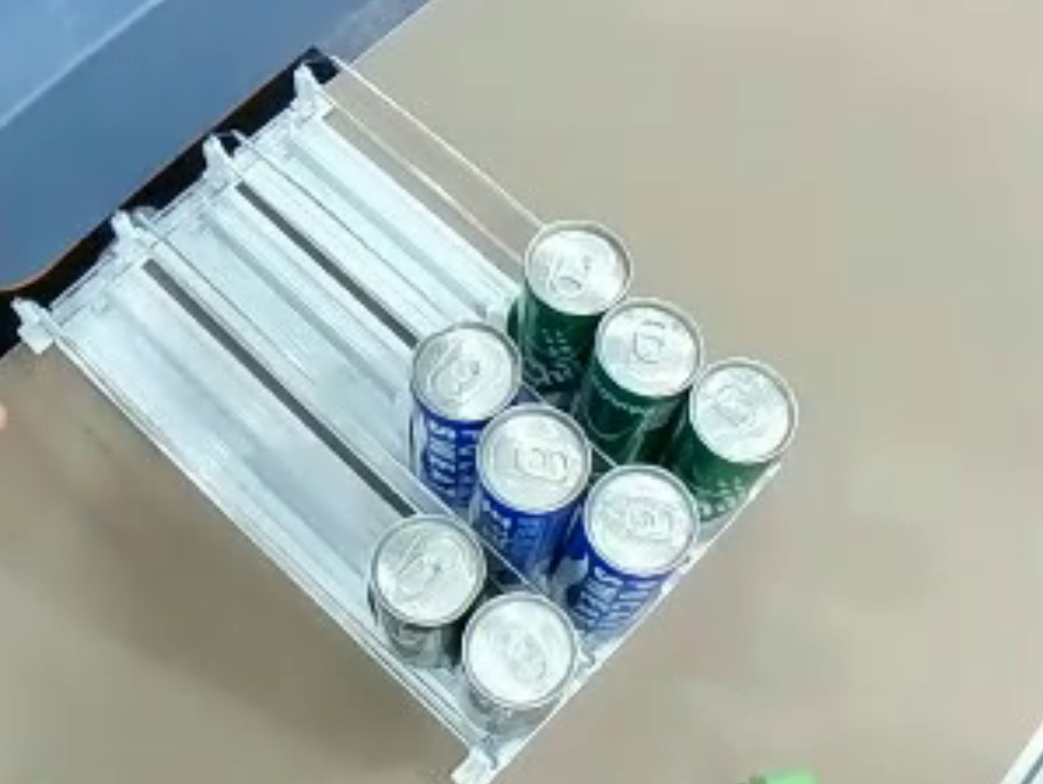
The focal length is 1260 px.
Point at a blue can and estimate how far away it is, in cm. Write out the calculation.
Location: (635, 526)
Opposite edges: (579, 516), (661, 582)
Span in pixels = √((661 − 579)² + (582 − 516)²) = 105 px
Real span ≈ 4.6 cm
Distance = focal length × real span / span in pixels = 1260 × 4.6 / 105 = 55.2 cm
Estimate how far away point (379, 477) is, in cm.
70.1
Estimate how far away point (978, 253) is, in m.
0.76
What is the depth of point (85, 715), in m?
0.66
